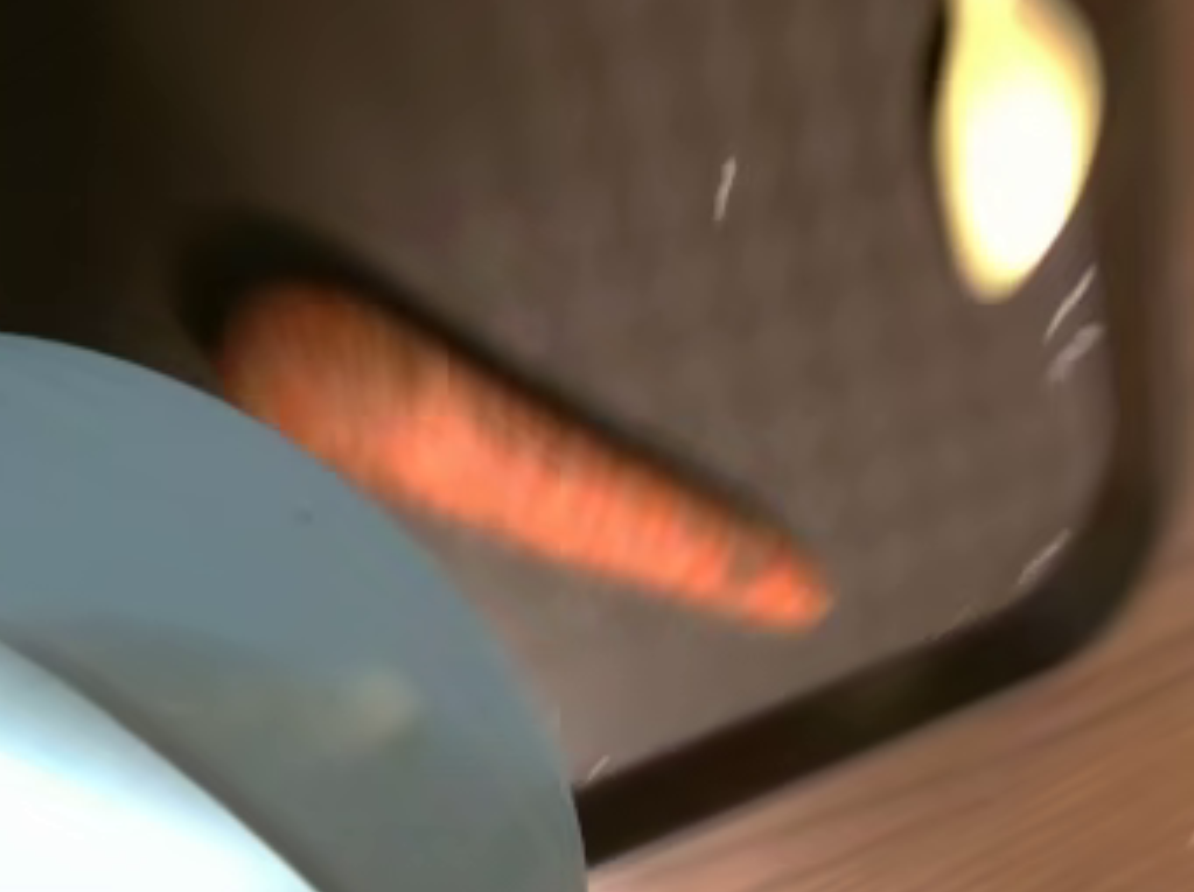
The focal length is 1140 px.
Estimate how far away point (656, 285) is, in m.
0.216
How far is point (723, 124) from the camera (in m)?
0.212
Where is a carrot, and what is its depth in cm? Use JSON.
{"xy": [355, 386], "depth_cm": 20.2}
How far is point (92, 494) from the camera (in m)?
0.076
